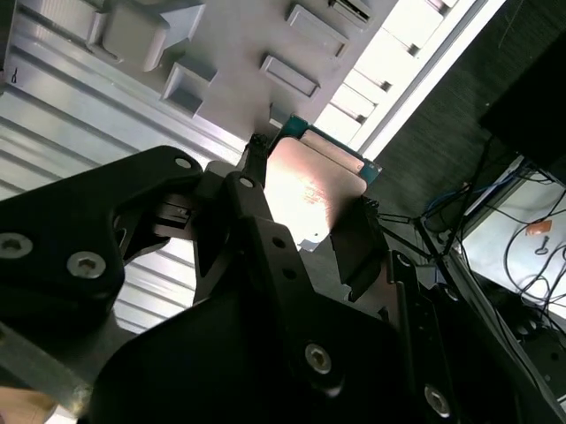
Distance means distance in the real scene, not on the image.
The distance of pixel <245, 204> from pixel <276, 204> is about 5.2 cm.
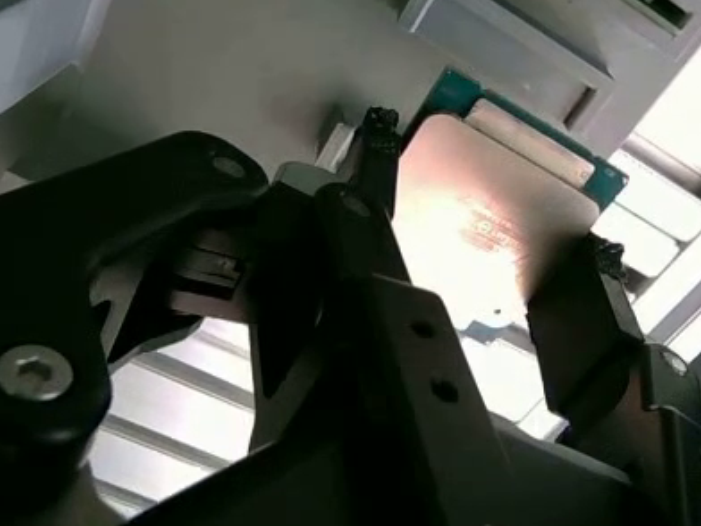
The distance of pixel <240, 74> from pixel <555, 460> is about 14.9 cm.
